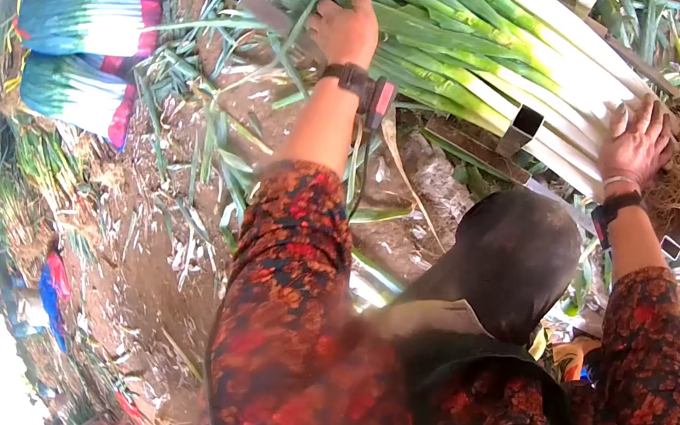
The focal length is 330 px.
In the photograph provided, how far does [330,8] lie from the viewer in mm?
373

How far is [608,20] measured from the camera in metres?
0.42

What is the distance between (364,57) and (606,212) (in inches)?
15.05

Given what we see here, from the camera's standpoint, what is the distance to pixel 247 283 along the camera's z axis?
23.1 centimetres

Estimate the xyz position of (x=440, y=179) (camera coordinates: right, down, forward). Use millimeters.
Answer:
(224, -74, 698)

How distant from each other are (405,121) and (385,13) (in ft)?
1.18

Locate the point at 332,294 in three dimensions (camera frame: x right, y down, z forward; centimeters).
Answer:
(-0.7, 6.3, 24.3)

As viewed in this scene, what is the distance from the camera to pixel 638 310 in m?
0.21

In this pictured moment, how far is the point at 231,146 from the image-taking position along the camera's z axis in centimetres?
91.8

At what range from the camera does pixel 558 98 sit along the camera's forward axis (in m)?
0.35

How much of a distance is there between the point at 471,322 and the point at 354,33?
355 millimetres

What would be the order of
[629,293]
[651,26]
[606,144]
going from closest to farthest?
[629,293]
[606,144]
[651,26]

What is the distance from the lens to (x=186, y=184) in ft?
3.39

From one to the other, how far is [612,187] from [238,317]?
454mm

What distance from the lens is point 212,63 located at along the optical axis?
3.073 ft

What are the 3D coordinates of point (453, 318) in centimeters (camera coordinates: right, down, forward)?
(10.7, 10.6, 29.2)

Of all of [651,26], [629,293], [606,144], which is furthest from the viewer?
[651,26]

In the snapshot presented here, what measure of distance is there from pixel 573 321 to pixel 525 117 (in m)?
0.64

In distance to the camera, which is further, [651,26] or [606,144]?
[651,26]

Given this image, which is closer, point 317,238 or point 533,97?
point 317,238

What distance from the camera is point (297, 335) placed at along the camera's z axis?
0.641 ft

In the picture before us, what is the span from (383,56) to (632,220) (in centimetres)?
40.4
